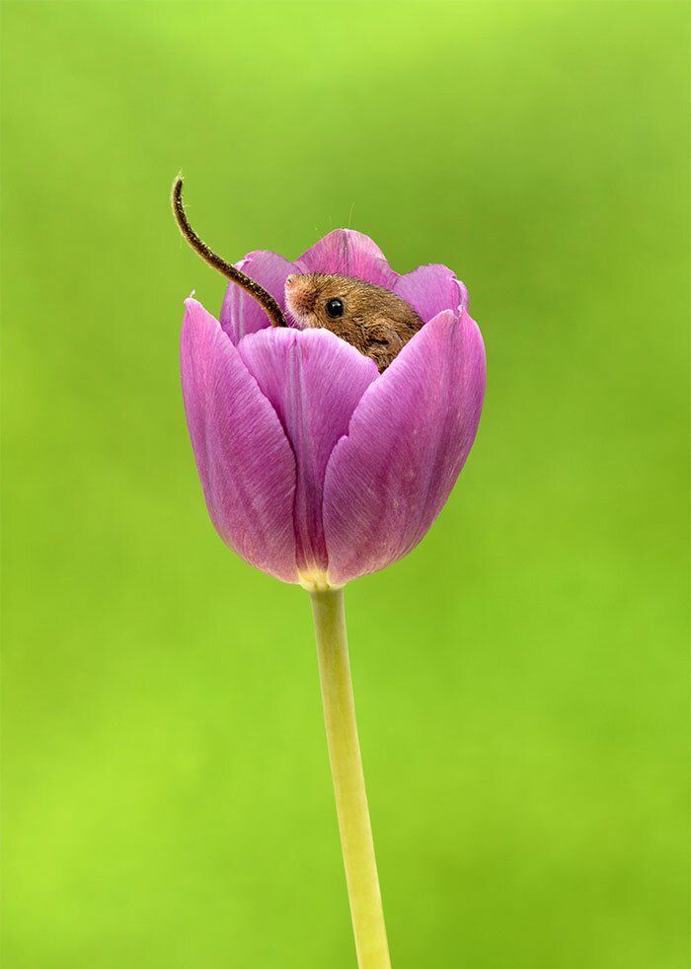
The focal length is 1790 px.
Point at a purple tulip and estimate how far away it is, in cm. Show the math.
Position in the image: (330, 418)
Endpoints: (279, 578), (377, 247)
Size in pixels = √((377 − 279)² + (578 − 247)²) = 345 px
Physical size ≈ 5.4 cm
Depth = focal length × physical size / size in pixels = 1790 × 5.4 / 345 = 28.0 cm
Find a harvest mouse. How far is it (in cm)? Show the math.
Position in the image: (322, 300)
Endpoints: (178, 225), (407, 339)
Size in pixels = √((407 − 178)² + (339 − 225)²) = 256 px
Physical size ≈ 4.2 cm
Depth = focal length × physical size / size in pixels = 1790 × 4.2 / 256 = 29.4 cm
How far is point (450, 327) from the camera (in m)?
0.274
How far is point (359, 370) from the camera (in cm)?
27.8
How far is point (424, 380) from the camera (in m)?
0.273
